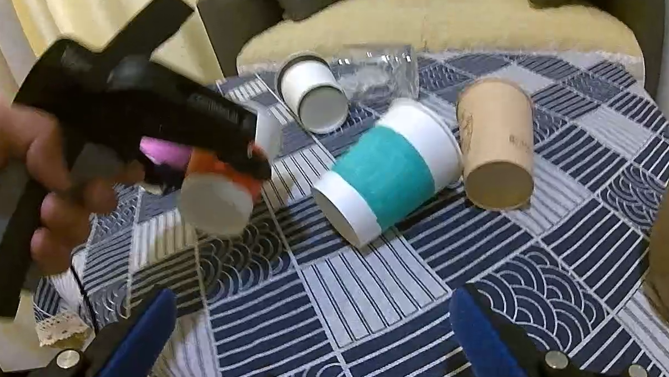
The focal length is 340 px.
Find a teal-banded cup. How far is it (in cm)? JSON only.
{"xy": [387, 175], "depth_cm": 20.8}
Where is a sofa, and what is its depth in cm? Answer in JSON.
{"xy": [431, 9], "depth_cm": 79.7}
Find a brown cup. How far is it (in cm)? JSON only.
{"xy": [498, 148], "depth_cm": 19.6}
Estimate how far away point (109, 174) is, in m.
0.16
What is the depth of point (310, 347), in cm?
18.6
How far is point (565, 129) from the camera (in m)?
0.26
